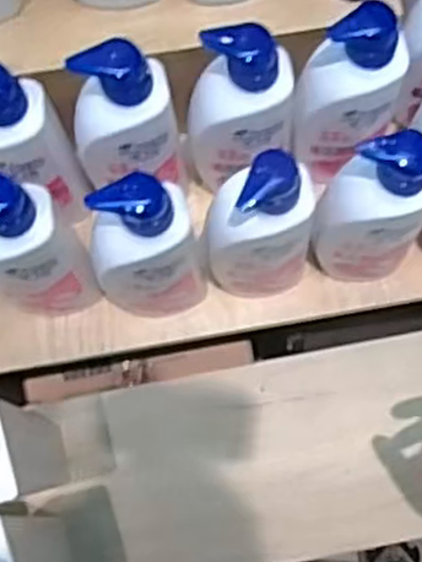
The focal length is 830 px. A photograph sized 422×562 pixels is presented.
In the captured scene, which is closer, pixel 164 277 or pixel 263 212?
pixel 263 212

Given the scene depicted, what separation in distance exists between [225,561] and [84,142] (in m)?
0.43

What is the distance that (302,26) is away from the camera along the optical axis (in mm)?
636

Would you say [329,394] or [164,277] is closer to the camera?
[164,277]

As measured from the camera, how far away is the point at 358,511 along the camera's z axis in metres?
0.81

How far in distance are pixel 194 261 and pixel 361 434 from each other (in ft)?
0.97

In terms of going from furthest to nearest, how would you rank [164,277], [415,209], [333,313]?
1. [333,313]
2. [164,277]
3. [415,209]

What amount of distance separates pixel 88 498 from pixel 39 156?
36.8 centimetres

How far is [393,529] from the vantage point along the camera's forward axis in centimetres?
80.1

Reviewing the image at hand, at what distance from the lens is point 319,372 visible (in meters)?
0.84

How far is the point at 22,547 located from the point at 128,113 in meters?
0.41

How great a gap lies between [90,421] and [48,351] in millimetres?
148

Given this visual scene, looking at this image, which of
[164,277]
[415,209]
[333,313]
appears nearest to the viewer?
[415,209]

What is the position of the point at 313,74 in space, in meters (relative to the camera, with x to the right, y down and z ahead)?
(0.077, -0.154, 0.616)

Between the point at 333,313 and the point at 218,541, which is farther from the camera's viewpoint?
the point at 218,541

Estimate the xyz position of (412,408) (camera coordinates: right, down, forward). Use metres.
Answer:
(0.203, 0.128, 0.819)

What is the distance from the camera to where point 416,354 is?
838 mm

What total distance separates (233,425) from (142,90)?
0.39 m

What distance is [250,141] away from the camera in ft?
2.07

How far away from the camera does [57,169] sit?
25.56 inches

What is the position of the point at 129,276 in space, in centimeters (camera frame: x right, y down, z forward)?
(-5.8, -0.3, 59.9)

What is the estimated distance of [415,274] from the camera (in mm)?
724

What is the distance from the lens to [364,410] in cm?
82.4
